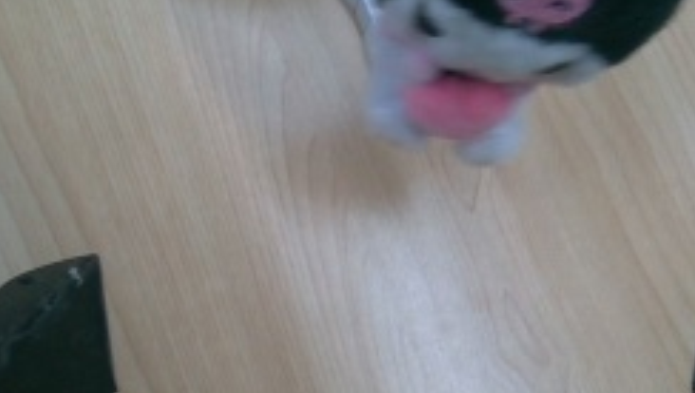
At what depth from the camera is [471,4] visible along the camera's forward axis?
0.162 metres

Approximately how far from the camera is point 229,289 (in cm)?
24.8

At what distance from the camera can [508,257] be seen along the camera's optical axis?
0.267 metres

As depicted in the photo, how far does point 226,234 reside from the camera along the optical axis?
25.2cm

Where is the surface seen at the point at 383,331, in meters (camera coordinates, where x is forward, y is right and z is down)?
(0.254, 0.015, 0.056)

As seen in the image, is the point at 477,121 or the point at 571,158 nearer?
the point at 477,121

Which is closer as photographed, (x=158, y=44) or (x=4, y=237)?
(x=4, y=237)

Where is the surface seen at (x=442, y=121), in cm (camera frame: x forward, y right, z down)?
(19.7, 3.0, -2.3)

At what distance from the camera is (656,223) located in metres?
0.280

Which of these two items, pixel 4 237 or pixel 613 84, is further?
pixel 613 84

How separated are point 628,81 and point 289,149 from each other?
0.160 metres

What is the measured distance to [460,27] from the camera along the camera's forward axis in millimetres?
166

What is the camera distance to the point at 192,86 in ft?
0.852

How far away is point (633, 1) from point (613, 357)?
170 mm

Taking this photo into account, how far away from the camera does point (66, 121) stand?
250 millimetres

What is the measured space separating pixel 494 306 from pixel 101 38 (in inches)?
7.80

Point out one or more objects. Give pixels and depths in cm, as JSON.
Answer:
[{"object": "plush toy", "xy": [519, 7], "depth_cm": 15.8}]

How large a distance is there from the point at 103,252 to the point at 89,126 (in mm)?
51
